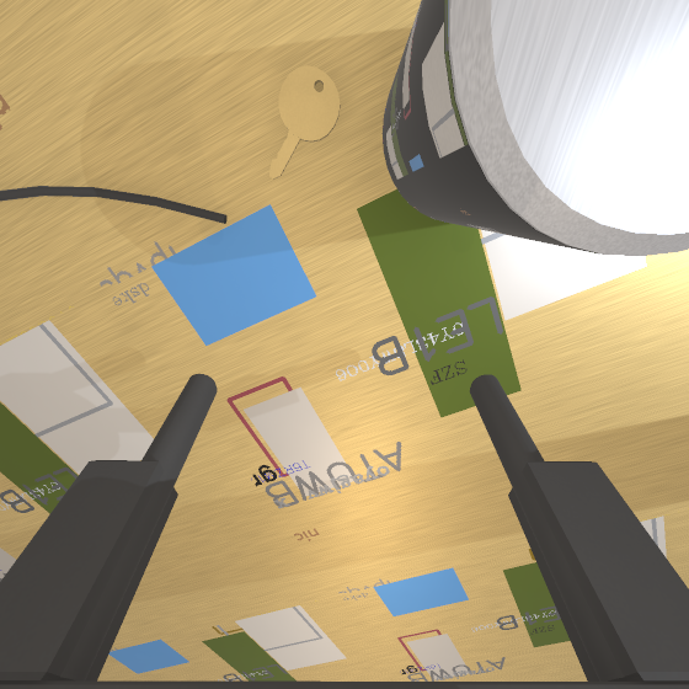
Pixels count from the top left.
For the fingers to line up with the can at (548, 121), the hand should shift 3 cm right.
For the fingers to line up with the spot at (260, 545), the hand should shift 7 cm left.
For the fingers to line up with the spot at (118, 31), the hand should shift 9 cm left.
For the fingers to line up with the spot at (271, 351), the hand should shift 4 cm left.
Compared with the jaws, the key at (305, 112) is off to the left.
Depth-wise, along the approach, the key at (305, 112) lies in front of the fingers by 7 cm.
